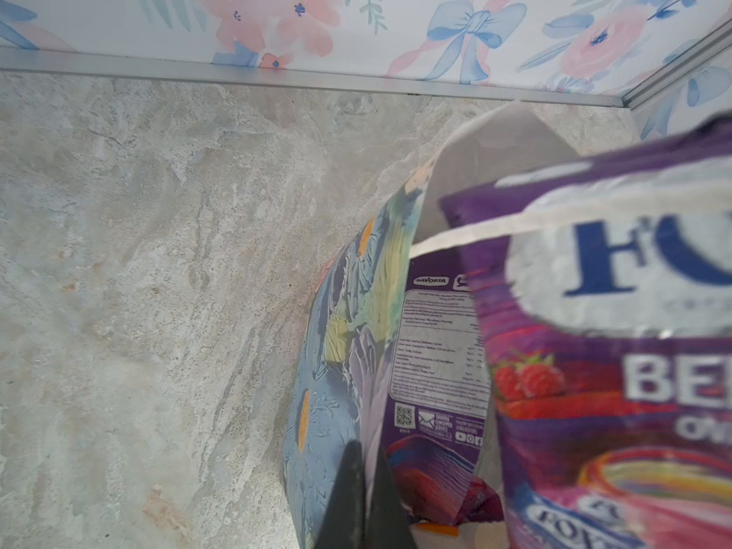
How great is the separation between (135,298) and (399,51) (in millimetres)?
430

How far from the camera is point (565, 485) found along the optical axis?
0.061 m

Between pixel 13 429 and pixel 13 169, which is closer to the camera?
pixel 13 429

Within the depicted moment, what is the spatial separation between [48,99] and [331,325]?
0.367m

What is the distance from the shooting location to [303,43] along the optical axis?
0.384 m

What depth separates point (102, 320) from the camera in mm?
273

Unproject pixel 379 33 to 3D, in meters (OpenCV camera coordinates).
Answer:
(0.017, -0.287, 0.398)

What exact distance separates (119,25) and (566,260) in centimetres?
44.9

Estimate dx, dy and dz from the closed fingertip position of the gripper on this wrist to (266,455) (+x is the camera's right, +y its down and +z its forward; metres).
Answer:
(-0.096, 0.110, 0.200)

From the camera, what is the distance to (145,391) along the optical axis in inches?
10.71

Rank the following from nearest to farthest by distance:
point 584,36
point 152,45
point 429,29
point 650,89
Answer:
point 152,45, point 429,29, point 584,36, point 650,89

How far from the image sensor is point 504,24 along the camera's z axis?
437mm

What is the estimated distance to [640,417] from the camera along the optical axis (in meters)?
0.052

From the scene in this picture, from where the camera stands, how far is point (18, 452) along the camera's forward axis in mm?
237

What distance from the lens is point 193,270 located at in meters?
0.306

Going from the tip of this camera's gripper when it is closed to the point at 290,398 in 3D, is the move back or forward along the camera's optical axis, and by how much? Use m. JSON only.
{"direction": "forward", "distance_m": 0.217}

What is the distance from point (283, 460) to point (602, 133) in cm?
75.0

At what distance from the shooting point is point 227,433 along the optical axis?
286 mm

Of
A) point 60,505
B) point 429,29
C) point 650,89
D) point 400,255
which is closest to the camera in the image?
point 400,255

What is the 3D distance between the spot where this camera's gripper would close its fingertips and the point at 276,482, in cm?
25.3

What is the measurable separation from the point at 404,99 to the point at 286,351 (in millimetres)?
362

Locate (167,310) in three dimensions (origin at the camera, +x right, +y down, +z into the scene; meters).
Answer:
(-0.187, 0.032, 0.291)

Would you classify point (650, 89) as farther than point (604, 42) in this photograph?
Yes

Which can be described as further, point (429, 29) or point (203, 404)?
point (429, 29)

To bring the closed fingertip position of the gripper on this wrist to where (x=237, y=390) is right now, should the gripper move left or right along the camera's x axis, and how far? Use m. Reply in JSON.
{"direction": "left", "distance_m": 0.124}

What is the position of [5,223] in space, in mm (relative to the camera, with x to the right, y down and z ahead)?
(-307, -40, 265)

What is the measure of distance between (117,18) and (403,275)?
0.414m
